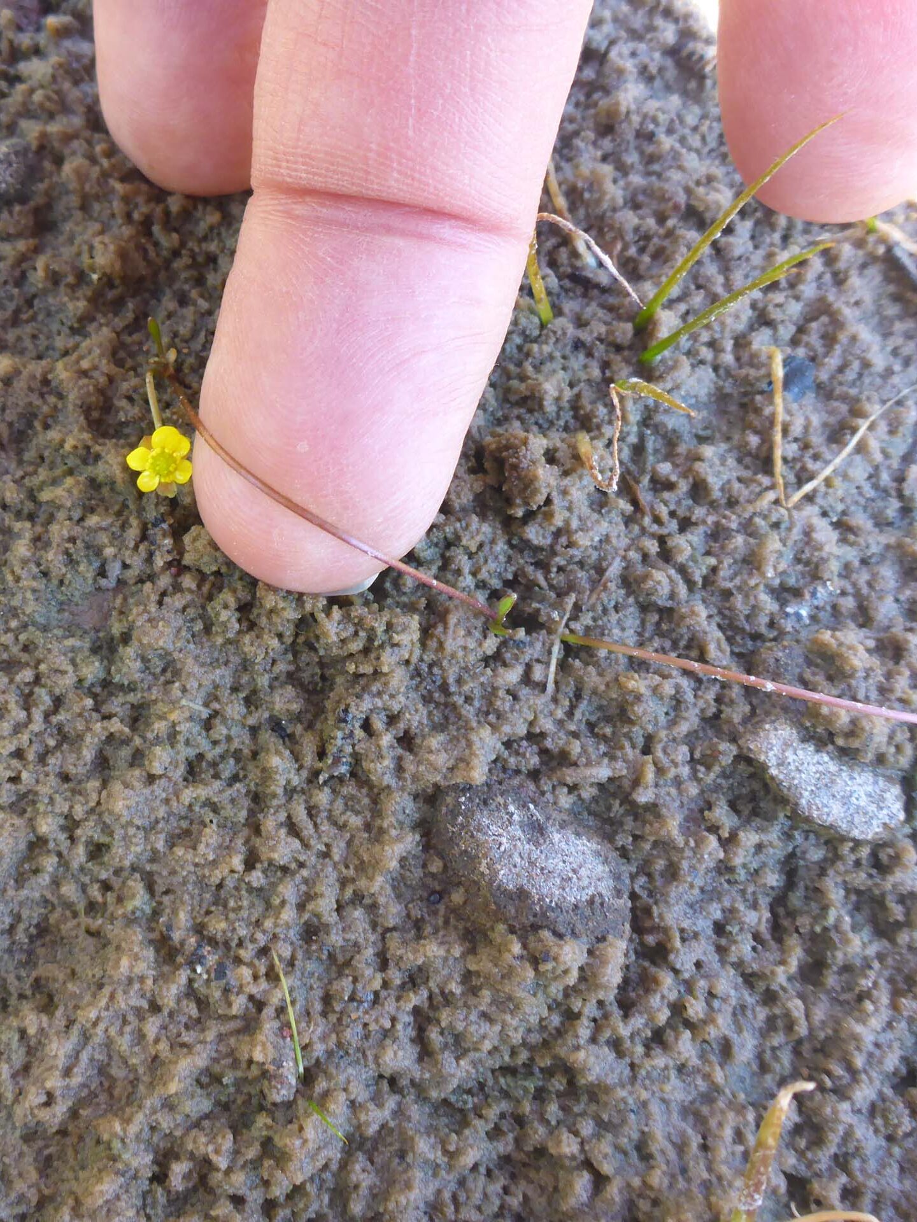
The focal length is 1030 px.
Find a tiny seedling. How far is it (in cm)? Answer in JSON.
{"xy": [300, 1053], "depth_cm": 6.2}
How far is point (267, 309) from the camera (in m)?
0.063
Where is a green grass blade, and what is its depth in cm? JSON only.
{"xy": [719, 228], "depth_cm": 7.1}
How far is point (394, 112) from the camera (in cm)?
6.0
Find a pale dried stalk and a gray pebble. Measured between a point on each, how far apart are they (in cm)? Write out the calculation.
Pale dried stalk: at (778, 422), depth: about 7.5 cm
Gray pebble: at (530, 862), depth: about 6.6 cm
Offset in the image plane: about 3.5 cm
Depth offset = 7.5 - 6.6 = 0.9 cm
Distance = sqrt(offset in the image plane^2 + depth offset^2) = sqrt(3.5^2 + 0.9^2) = 3.6 cm
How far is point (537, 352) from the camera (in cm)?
7.5
